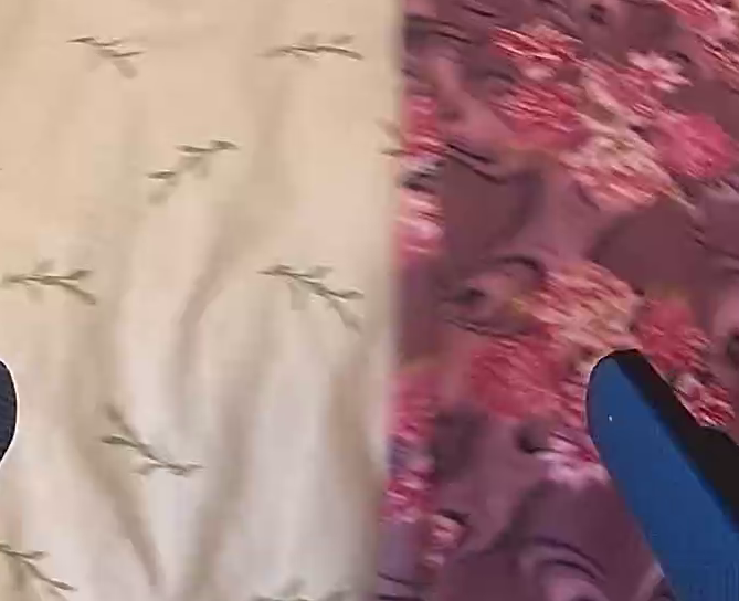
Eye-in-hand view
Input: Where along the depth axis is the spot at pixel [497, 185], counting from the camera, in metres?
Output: about 0.173 m
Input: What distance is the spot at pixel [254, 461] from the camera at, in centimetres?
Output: about 15.9 cm
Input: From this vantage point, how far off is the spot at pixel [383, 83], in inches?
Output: about 7.5 in
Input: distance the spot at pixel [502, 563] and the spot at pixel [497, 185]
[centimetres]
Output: about 9.5 cm
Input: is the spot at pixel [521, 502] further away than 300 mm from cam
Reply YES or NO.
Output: NO
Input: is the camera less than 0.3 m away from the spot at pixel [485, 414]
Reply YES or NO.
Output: YES
